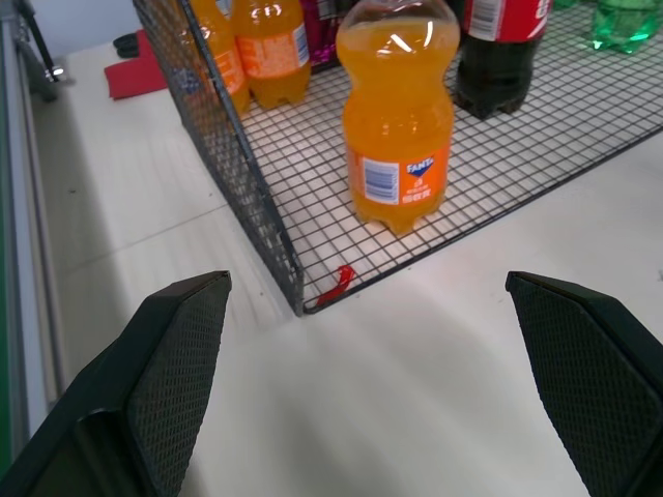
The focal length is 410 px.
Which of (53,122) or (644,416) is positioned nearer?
(644,416)

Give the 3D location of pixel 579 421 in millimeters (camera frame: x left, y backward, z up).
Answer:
(-46, -75, -32)

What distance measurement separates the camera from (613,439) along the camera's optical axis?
66mm

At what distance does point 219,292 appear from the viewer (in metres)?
0.100

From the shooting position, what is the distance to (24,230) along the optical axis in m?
0.214

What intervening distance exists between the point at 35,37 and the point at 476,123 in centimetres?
48.1

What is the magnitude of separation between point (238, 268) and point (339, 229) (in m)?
0.074

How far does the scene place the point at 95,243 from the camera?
0.300 meters

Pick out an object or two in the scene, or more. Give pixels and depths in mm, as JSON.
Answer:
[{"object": "pale tabletop", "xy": [415, 393], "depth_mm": 205}]

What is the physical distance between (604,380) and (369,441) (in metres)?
0.145

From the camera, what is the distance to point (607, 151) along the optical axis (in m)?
0.309

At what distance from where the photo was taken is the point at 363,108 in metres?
0.223

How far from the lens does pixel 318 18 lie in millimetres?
413

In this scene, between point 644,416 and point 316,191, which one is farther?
point 316,191

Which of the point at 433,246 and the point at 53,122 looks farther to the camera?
the point at 53,122

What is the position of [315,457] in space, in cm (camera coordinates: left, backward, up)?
(0.7, -19.1, -9.7)

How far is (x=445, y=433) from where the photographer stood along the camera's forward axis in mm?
191

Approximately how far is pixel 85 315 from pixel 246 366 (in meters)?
0.117
